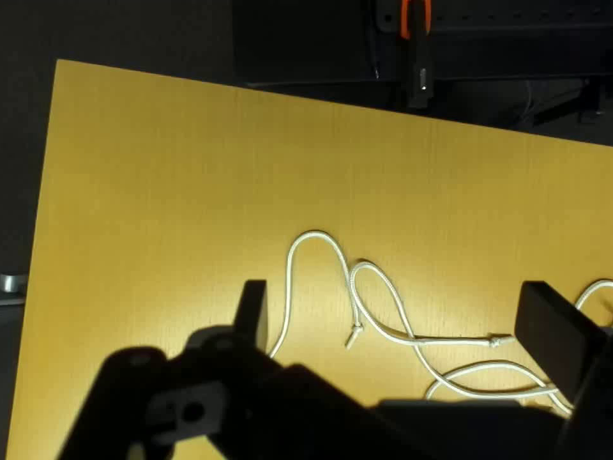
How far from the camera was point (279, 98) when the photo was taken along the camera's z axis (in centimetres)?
51.8

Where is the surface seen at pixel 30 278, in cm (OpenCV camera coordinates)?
(-31.6, 5.6, 53.8)

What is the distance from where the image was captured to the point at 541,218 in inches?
19.94

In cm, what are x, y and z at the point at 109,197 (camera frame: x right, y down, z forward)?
(-22.2, -3.6, 52.8)

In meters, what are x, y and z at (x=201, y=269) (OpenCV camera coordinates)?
(-0.117, 0.045, 0.521)

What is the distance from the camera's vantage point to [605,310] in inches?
19.96

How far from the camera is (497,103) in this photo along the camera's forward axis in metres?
1.017

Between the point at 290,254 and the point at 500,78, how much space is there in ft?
0.955

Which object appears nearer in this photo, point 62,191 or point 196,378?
point 196,378

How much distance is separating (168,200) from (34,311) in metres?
0.205

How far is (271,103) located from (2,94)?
1.356 m

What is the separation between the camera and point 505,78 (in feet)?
1.626

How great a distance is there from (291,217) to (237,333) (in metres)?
0.397

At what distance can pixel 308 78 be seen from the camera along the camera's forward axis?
504mm

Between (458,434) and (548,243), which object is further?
(548,243)

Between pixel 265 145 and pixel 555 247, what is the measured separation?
33.4cm

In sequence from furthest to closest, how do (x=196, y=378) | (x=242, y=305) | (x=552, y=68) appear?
(x=552, y=68) > (x=242, y=305) > (x=196, y=378)

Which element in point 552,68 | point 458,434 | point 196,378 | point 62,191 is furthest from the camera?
point 62,191

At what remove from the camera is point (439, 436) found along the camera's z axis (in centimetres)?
8.5

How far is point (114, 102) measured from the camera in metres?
0.526

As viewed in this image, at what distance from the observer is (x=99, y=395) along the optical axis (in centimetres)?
9.5

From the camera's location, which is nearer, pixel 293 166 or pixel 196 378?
pixel 196 378

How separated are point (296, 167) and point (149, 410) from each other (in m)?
0.438
